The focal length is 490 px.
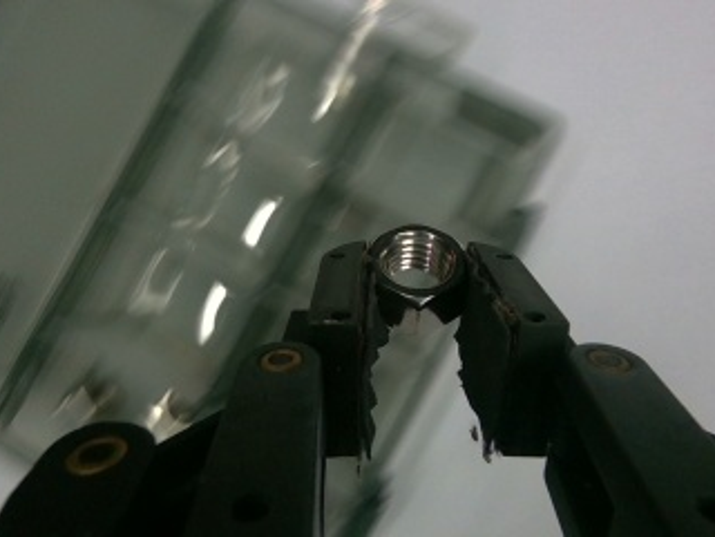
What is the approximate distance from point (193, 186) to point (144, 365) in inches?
3.14

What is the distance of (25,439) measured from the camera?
0.213 metres

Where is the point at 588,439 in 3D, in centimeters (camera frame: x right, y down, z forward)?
(3.0, 2.2, 6.1)

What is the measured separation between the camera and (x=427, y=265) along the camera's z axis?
11.7 centimetres

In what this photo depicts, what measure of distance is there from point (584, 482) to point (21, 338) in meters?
0.229

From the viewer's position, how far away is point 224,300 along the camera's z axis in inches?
8.16

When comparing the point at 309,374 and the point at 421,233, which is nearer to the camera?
the point at 309,374

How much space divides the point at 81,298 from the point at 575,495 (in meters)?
0.207

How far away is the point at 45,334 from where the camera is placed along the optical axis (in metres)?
0.210

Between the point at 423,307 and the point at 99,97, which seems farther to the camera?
the point at 99,97

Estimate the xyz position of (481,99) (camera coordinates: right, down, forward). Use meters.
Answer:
(0.052, -0.070, 0.200)

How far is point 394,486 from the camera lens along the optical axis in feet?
0.646

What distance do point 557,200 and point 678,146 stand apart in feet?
0.176

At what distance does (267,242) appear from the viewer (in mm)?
206

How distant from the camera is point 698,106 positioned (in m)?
0.193

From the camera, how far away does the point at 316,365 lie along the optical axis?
0.072 meters

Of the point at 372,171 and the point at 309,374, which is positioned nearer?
the point at 309,374

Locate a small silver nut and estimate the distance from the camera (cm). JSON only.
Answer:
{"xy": [414, 258], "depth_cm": 11.8}
